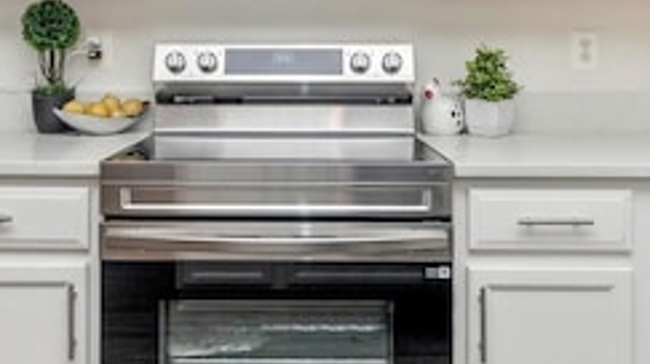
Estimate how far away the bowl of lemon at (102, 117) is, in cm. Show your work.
Opposite edges: (56, 114), (145, 114)
Actual span ~ 25.3 cm
Span in the image = 145 - 56 = 89 px
Focal length ~ 900 px
Depth = focal length * actual span / span in the image = 900 * 25.3 / 89 = 255.8 cm
